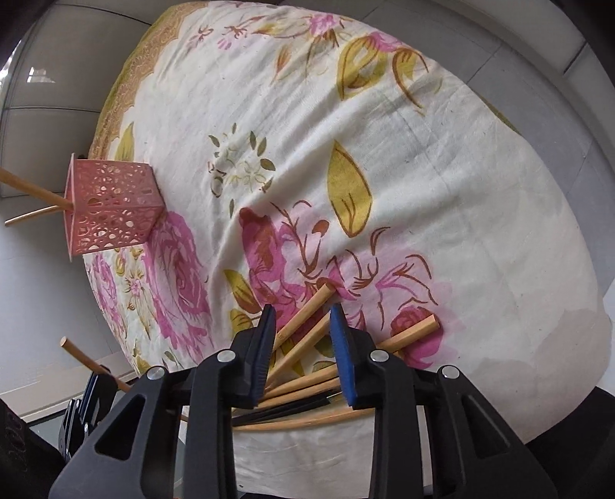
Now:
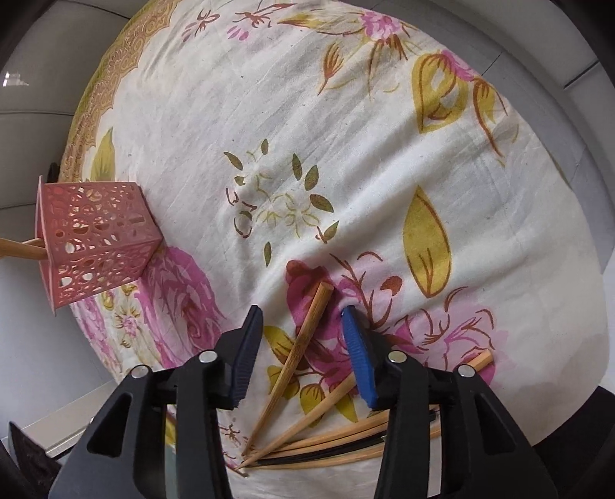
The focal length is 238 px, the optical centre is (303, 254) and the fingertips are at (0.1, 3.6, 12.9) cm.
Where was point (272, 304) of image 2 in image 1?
[231, 249]
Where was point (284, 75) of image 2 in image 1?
[250, 74]
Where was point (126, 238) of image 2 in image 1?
[135, 202]
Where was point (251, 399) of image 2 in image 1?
[218, 345]
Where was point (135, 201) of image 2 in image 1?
[147, 177]
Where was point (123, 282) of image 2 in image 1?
[131, 243]
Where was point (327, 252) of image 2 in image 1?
[268, 200]
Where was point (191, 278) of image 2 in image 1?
[181, 235]
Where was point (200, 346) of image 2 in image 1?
[184, 296]
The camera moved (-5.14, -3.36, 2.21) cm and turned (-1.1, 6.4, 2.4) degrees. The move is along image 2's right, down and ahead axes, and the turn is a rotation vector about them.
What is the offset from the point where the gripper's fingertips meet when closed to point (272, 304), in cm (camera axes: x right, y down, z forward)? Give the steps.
Same point in image 1: (231, 249)
Lens distortion: small
Corrected for the turn = (231, 249) rotated by (1.1, -6.4, -2.4) degrees = (201, 248)
Shift in x = 201 - 272 = -71 px
Pixels from centre = 201 - 303 = -102 px
Depth = (focal length × move right - pixels from centre × move ahead) / shift = (238 × (-5.14) - (-102) × 2.21) / (-71) = (-1223.32 - (-225.42)) / (-71) = -997.9 / (-71) = 14.1 cm
Right of the camera ≈ -1.9 cm
Down from the camera ≈ 3.1 cm
From the fingertips = (right, down, depth) - fingertips = (-1.9, 3.1, 14.1) - (0.1, 3.6, 12.9) = (-2.0, -0.5, 1.2) cm
Between the fingers? maybe
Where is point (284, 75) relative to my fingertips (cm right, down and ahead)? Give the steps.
Same point in image 1: (250, 74)
Lens distortion: too large to triangulate
Estimated depth ≈ 11.2 cm
Right of the camera ≈ -1.1 cm
Down from the camera ≈ -10.7 cm
From the fingertips = (right, down, depth) - fingertips = (-1.1, -10.7, 11.2) - (0.1, 3.6, 12.9) = (-1.2, -14.3, -1.7) cm
Between the fingers? no
